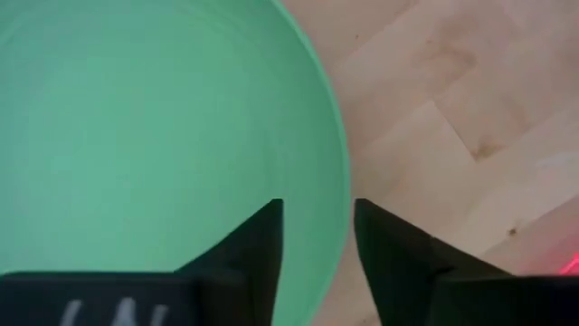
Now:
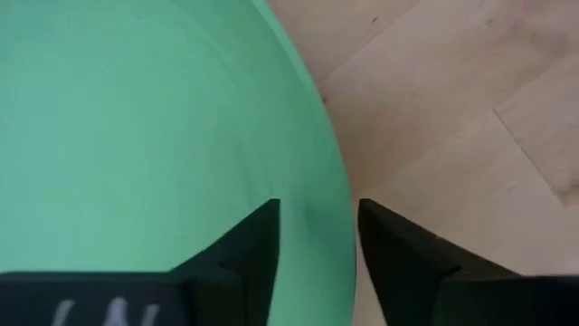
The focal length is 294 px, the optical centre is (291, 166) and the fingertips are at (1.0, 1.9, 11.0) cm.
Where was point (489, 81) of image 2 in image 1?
[429, 81]
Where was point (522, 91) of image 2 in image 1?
[449, 88]
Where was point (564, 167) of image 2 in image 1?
[477, 136]
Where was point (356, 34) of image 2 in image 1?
[345, 45]
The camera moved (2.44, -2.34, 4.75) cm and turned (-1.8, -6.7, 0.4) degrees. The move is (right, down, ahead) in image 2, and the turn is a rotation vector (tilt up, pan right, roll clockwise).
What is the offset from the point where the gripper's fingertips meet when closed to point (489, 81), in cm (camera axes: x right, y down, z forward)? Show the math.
Same point in image 1: (429, 81)
Lens distortion: small
With the camera's turn undone = (429, 81) rotated by (1.8, 6.7, -0.4) degrees = (475, 64)
Shift in y = 64 − 81 = -17 px
Pixels from centre = 64 − 166 = -102 px
Depth = (focal length × move down − pixels from centre × move ahead) / shift = (294 × (-2.34) − (-102) × 4.75) / (-17) = (-687.96 − (-484.5)) / (-17) = -203.46 / (-17) = 12.0 cm
Right of the camera = (x − centre x) × depth / focal length = (489 − 291) × 12.0 / 294 = 8.1 cm
Down from the camera = (y − centre y) × depth / focal length = (81 − 166) × 12.0 / 294 = -3.5 cm
From the fingertips = (right, down, depth) − fingertips = (8.1, -3.5, 12.0) − (1.0, 1.9, 11.0) = (7.1, -5.4, 1.0) cm
Between the fingers? no
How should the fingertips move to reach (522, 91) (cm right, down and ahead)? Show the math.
Same point in image 1: (449, 88)
Lens distortion: small
With the camera's turn undone = (449, 88) rotated by (1.8, 6.7, -0.4) degrees = (498, 70)
Shift in x = 498 − 522 = -24 px
Pixels from centre = 498 − 291 = 207 px
Depth = (focal length × move right − pixels from centre × move ahead) / shift = (294 × 2.44 − 207 × 4.75) / (-24) = (717.36 − 983.25) / (-24) = -265.89 / (-24) = 11.1 cm
Right of the camera = (x − centre x) × depth / focal length = (522 − 291) × 11.1 / 294 = 8.7 cm
Down from the camera = (y − centre y) × depth / focal length = (91 − 166) × 11.1 / 294 = -2.8 cm
From the fingertips = (right, down, depth) − fingertips = (8.7, -2.8, 11.1) − (1.0, 1.9, 11.0) = (7.7, -4.7, 0.1) cm
Between the fingers? no
